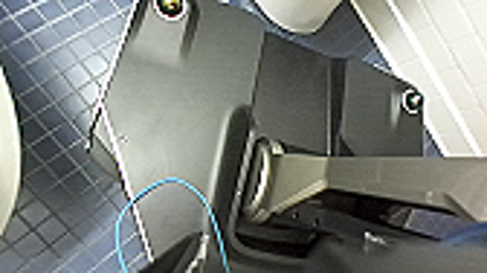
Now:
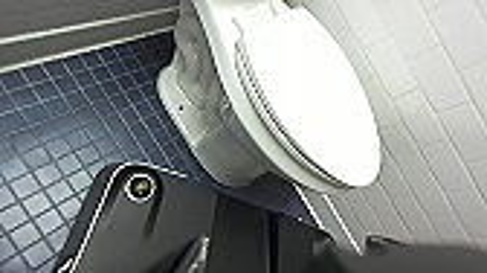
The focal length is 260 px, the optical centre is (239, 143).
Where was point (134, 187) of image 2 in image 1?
[162, 0]
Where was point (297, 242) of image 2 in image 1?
[367, 89]
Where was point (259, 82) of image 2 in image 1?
out of view
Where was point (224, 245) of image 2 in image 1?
[275, 87]
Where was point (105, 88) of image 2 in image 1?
out of view
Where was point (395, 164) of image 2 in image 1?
out of view
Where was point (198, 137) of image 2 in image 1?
out of view
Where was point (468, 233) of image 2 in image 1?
out of view
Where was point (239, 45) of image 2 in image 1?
out of view
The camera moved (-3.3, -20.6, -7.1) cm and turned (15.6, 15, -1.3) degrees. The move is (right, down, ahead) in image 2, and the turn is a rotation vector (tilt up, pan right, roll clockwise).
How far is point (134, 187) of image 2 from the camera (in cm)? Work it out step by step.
Same point in image 1: (162, 0)
Lens distortion: small
Without the rotation = (162, 0) rotated by (-15.6, -15, 1.3) degrees = (96, 69)
Parallax in y = 69 - 187 = -118 px
Pixels from centre = 69 - 143 = -74 px
Depth = (focal length * move down - pixels from centre * move ahead) / parallax = (260 * (-20.6) - (-74) * (-7.1)) / (-118) = (-5356 - 525.4) / (-118) = -5881.4 / (-118) = 49.8 cm
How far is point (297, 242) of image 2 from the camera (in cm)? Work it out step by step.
Same point in image 1: (367, 89)
Lens distortion: small
Without the rotation = (367, 89) rotated by (-15.6, -15, 1.3) degrees = (289, 164)
Parallax in y = 164 - 242 = -78 px
Pixels from centre = 164 - 143 = 21 px
Depth = (focal length * move down - pixels from centre * move ahead) / parallax = (260 * (-20.6) - 21 * (-7.1)) / (-78) = (-5356 - (-149.1)) / (-78) = -5206.9 / (-78) = 66.8 cm
